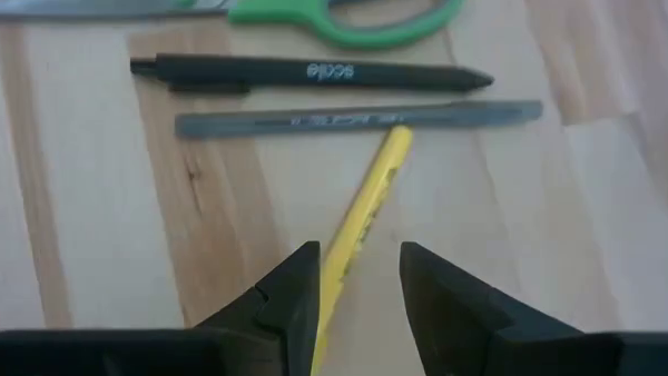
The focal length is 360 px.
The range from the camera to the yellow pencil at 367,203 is 139 mm.
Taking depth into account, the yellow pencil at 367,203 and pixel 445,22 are 86 mm apart.
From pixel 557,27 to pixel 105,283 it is 223 mm.
